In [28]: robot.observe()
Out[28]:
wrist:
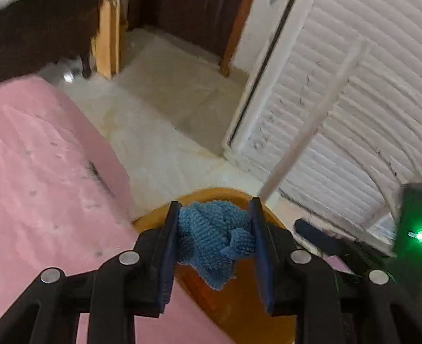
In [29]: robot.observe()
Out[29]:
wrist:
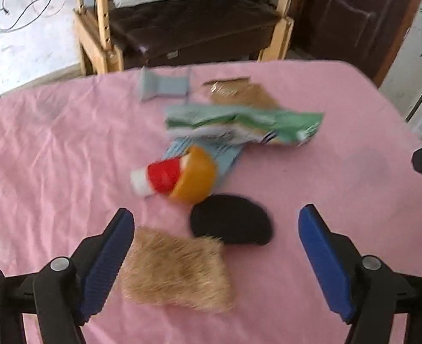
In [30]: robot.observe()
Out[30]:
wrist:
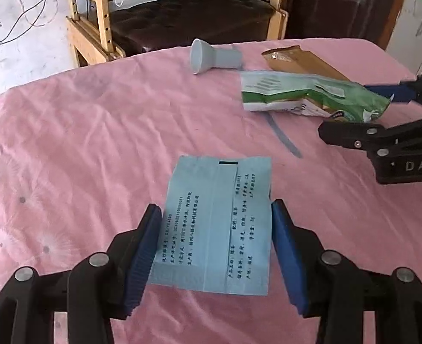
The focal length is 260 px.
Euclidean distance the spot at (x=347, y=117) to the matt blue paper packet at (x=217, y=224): 15.0 centimetres.
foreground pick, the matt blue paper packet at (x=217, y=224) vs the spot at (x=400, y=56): The matt blue paper packet at (x=217, y=224).
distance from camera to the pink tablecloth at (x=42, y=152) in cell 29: 19.6 centimetres.
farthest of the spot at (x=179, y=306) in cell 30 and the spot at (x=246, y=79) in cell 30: The spot at (x=246, y=79) in cell 30.
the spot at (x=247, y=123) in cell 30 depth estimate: 20.0 centimetres.
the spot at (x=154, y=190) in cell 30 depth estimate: 15.6 centimetres.
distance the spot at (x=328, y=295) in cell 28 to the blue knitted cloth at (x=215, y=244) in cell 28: 4.8 centimetres.
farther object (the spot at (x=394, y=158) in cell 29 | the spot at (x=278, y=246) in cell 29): The spot at (x=394, y=158) in cell 29.
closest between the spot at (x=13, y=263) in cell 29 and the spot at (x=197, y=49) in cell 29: The spot at (x=13, y=263) in cell 29.
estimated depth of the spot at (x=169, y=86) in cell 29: 24.9 centimetres.
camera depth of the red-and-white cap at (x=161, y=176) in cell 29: 17.6 centimetres.
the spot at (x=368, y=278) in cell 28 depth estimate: 6.5 centimetres.
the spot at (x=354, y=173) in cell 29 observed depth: 23.0 centimetres.
